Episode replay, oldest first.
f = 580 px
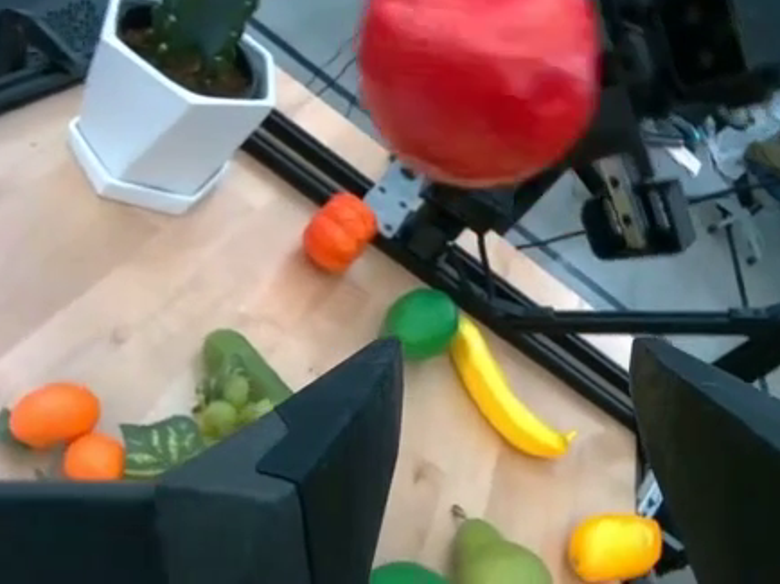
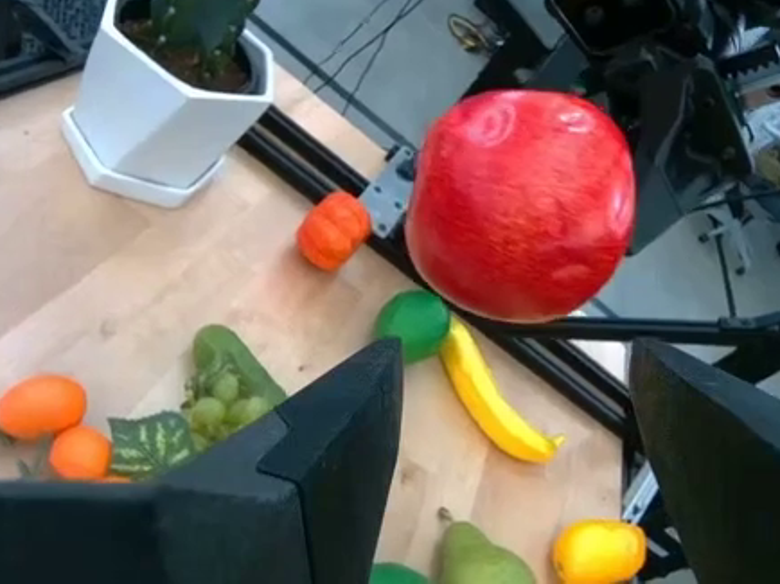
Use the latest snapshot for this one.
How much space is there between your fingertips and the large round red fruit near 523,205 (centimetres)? 6.7 cm
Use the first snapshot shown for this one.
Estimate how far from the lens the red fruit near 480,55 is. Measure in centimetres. 16.0 cm
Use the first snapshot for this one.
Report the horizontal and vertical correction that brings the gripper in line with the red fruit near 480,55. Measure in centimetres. 0.5 cm left, 5.5 cm up
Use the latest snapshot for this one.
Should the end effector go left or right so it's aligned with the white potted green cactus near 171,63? Left
